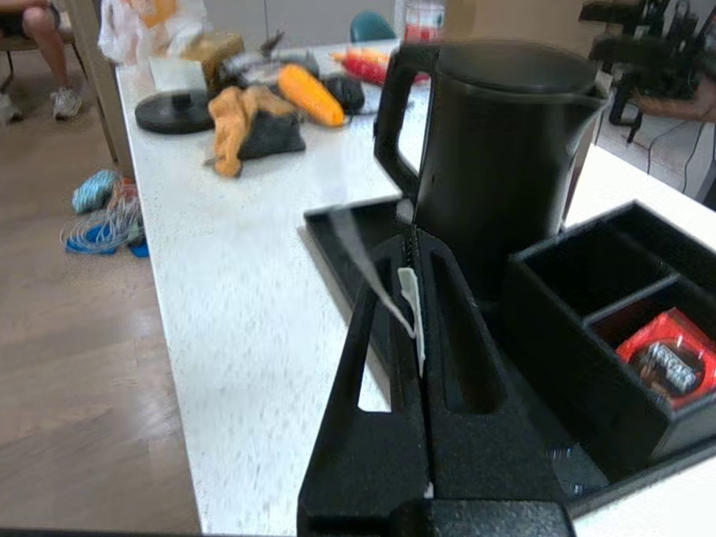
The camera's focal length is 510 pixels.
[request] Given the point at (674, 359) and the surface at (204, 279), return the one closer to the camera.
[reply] point at (674, 359)
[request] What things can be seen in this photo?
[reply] A black gripper, a kettle on a tray, a divided box with a packet in it, assorted items on a white table, and coiled cords on the floor.
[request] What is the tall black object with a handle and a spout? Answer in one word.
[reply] Kettle
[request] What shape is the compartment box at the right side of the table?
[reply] Rectangular
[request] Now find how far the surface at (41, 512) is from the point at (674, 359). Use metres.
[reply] 1.458
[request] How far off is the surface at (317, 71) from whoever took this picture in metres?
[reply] 1.042
